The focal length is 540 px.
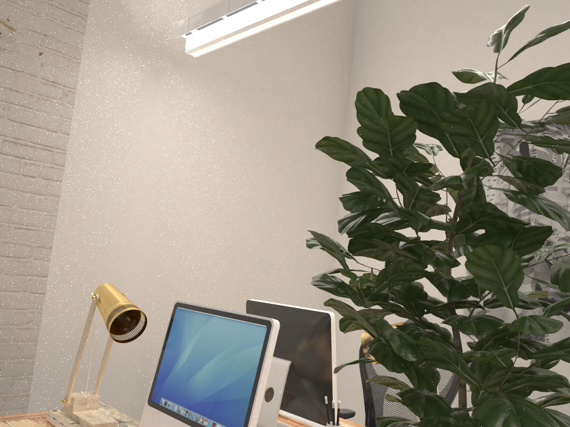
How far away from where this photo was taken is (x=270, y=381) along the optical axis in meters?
2.05

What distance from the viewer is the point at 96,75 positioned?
272cm

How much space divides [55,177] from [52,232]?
0.26 meters

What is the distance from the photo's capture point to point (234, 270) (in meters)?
3.29

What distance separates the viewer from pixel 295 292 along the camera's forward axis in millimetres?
3644

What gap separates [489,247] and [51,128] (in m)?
2.43

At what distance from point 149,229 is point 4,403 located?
105 cm

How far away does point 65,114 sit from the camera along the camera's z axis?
2.61 meters

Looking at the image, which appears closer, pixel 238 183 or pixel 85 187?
pixel 85 187

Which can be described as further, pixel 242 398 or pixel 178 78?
pixel 178 78

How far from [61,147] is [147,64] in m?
0.67

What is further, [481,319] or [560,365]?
[560,365]

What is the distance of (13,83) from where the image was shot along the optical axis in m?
2.45

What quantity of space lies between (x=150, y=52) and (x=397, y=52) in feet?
5.75

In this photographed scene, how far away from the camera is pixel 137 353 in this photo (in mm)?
2846

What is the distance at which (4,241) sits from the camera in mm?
2417

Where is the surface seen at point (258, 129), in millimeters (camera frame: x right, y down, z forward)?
(-168, -537, 3436)

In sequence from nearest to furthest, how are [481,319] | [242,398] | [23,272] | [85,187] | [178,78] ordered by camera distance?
[481,319] < [242,398] < [23,272] < [85,187] < [178,78]

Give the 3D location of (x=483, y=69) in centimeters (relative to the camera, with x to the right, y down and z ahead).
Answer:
(121, -88, 325)

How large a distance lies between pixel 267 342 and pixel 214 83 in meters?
2.17

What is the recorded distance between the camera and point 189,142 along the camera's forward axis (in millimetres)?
3084

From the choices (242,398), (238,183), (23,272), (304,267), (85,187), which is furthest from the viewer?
(304,267)

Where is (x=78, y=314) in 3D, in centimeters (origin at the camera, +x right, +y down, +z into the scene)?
(-101, 50, 264)
